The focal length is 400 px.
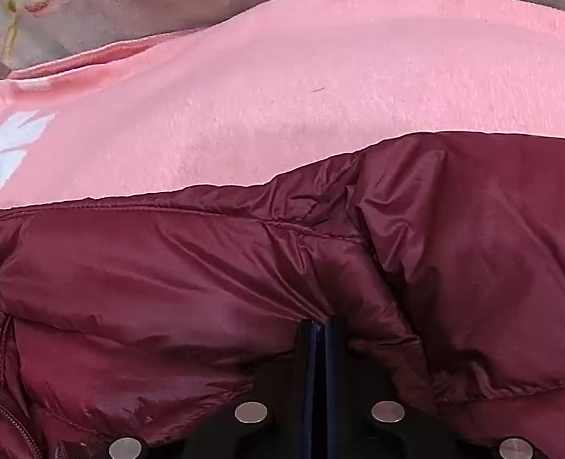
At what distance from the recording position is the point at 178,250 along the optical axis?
0.131 meters

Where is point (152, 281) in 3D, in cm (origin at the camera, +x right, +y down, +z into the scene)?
(-4.3, 1.7, 12.9)

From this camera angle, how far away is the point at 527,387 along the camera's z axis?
7.6 cm

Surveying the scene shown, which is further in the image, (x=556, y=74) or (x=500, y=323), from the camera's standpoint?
(x=556, y=74)

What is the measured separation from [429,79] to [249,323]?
118 mm

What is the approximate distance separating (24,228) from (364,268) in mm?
153

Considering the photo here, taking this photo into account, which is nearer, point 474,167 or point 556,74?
point 474,167

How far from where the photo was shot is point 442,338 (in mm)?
92

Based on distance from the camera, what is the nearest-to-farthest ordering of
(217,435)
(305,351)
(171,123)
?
(217,435) → (305,351) → (171,123)

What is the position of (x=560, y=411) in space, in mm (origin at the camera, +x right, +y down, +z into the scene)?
(62, 42, 69)

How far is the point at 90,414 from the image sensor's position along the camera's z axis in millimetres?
117

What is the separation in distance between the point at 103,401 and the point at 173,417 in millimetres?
26

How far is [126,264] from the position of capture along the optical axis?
13.5 centimetres

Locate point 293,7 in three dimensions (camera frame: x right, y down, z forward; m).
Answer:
(0.004, -0.131, 0.215)

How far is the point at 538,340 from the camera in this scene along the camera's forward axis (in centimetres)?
7.7

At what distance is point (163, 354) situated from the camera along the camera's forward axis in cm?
12.1

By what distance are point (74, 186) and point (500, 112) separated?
20.3 cm

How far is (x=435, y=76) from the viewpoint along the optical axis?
151mm

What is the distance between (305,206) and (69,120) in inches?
8.36

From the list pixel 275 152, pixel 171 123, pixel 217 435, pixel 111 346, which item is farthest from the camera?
pixel 171 123

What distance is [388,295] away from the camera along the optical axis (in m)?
0.105

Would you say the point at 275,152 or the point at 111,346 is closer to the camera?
the point at 111,346
